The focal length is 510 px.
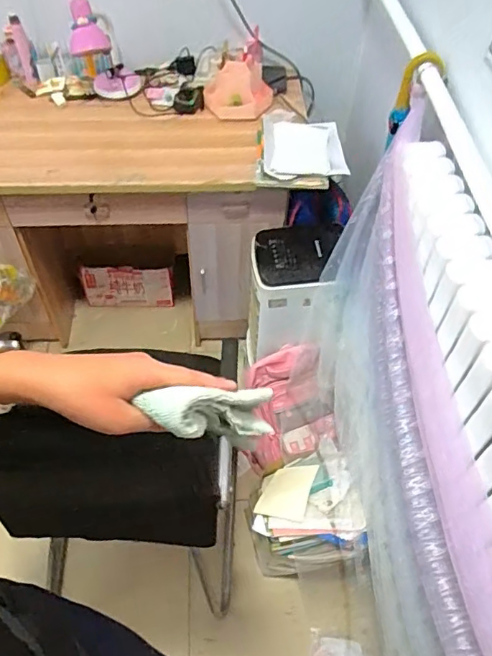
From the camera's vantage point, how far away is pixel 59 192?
1.360m

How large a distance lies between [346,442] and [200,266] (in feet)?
2.275

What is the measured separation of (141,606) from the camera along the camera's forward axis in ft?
4.360

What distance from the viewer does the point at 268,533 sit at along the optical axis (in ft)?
4.142

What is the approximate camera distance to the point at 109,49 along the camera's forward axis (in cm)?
148.9

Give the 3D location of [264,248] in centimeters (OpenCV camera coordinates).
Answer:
(4.8, -20.1, 144.5)

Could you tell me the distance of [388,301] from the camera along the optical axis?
3.384ft

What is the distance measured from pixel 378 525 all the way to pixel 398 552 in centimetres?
9.6

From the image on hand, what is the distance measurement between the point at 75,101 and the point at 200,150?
0.437 meters

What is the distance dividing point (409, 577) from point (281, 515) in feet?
1.231

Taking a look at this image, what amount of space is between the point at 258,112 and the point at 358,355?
2.496 feet

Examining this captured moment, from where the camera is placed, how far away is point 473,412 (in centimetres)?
77.3

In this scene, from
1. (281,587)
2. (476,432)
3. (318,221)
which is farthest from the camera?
(318,221)

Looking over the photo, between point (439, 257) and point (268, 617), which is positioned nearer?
point (439, 257)

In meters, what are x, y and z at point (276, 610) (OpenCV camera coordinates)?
(0.086, 0.787, 1.325)

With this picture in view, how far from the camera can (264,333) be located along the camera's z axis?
1.480 meters

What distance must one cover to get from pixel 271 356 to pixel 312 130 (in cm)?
62.5

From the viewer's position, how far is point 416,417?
91.0cm

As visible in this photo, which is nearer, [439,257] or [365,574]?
[439,257]

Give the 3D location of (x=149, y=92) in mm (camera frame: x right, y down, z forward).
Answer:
(-294, -688, 1642)

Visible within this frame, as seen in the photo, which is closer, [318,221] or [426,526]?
[426,526]

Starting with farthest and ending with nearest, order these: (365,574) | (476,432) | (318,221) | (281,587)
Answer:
(318,221), (281,587), (365,574), (476,432)

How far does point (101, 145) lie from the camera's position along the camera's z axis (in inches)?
58.17
